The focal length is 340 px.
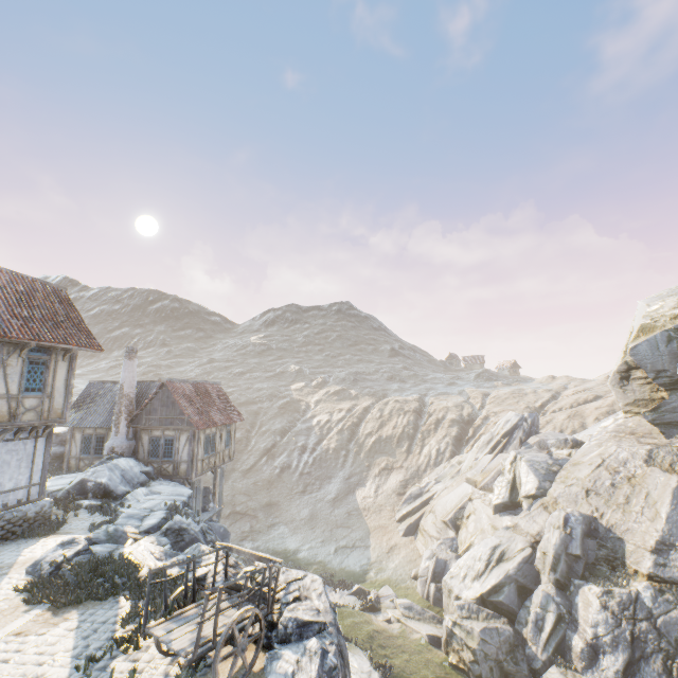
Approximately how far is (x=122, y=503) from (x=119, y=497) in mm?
915

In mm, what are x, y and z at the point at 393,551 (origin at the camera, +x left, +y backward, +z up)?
(-4823, -29969, -18777)

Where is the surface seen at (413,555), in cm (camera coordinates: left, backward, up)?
(-638, -2897, -1851)

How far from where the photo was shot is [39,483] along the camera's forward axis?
13.2 metres

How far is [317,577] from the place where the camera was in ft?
29.6

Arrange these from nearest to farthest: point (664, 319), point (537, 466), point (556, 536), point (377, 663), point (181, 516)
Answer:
point (181, 516) → point (377, 663) → point (556, 536) → point (664, 319) → point (537, 466)

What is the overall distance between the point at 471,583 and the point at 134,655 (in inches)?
811

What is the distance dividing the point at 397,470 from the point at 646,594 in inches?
1134

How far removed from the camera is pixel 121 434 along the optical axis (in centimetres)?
2080

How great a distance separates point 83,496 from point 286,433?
38840mm

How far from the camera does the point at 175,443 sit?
68.8ft

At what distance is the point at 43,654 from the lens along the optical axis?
6.75 m

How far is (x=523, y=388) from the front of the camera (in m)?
62.2

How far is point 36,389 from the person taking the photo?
1270 centimetres

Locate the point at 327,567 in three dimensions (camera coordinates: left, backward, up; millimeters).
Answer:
(945, -28797, -19393)

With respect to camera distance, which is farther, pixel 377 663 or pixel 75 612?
pixel 377 663

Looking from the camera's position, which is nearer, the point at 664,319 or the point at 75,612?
the point at 75,612

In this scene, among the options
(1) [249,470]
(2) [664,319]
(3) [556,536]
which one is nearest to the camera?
(3) [556,536]

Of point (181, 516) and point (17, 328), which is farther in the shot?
point (181, 516)

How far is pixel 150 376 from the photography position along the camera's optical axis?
77438mm

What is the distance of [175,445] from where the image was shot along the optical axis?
2097 centimetres

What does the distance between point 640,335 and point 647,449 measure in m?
7.16

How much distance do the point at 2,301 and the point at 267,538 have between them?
30136 millimetres
